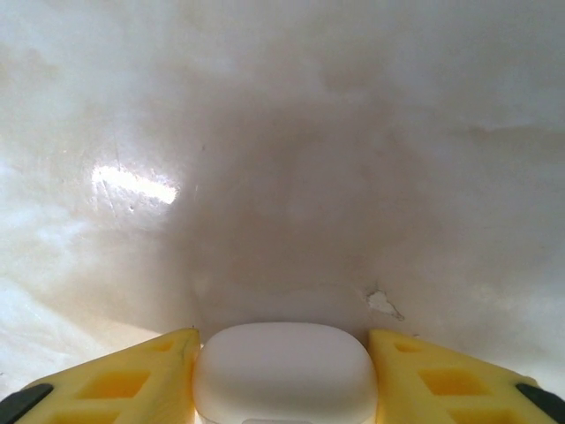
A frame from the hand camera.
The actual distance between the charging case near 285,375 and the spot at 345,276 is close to 2.6 cm.
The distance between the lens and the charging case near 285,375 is 7.6 cm.
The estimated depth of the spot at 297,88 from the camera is 6.5 cm.
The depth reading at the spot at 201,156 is 7.3 cm.
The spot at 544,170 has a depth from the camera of 6.7 cm.
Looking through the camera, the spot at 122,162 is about 7.5 cm away.
